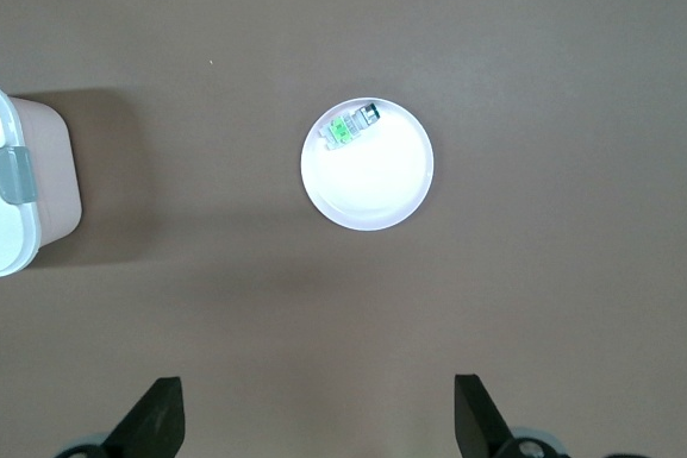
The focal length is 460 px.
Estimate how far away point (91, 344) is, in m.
0.727
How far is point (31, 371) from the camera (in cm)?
74.0
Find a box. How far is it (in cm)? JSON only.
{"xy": [13, 186], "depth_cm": 52.2}
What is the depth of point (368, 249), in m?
0.682
